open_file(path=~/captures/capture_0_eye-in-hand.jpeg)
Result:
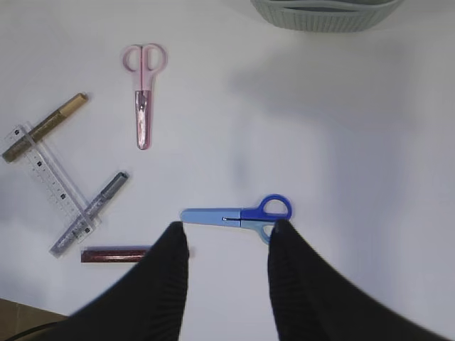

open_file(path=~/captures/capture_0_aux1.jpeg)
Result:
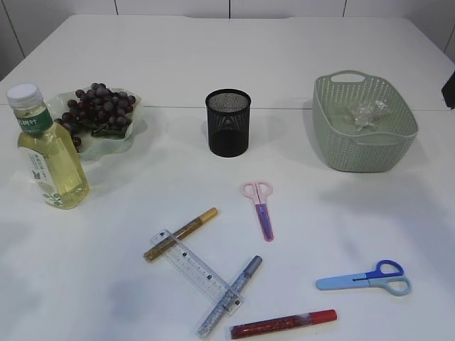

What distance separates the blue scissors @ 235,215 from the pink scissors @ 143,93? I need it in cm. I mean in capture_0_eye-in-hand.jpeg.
around 17.8 centimetres
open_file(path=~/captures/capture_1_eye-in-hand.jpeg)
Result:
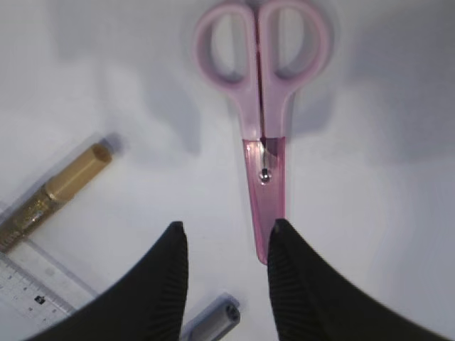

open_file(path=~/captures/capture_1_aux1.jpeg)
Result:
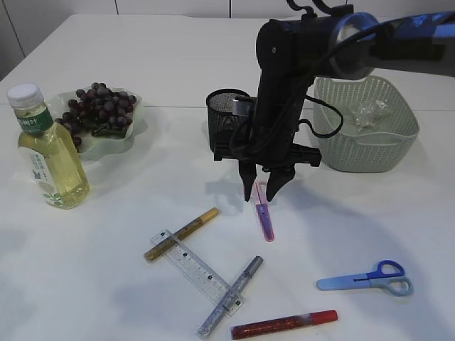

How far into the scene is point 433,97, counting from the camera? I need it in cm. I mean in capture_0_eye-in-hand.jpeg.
around 35.3 centimetres
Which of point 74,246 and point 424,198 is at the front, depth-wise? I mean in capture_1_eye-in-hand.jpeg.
point 424,198
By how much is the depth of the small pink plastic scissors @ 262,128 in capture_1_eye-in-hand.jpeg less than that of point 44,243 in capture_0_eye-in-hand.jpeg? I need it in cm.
28.3 centimetres
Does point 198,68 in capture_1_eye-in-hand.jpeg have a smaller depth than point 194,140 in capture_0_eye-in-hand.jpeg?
yes
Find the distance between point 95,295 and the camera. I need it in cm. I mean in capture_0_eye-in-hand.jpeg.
around 41.7 centimetres
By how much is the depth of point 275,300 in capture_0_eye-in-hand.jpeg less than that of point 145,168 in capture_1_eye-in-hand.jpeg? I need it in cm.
6.4 centimetres
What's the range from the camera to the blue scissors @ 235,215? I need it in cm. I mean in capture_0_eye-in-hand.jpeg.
around 38.2 centimetres
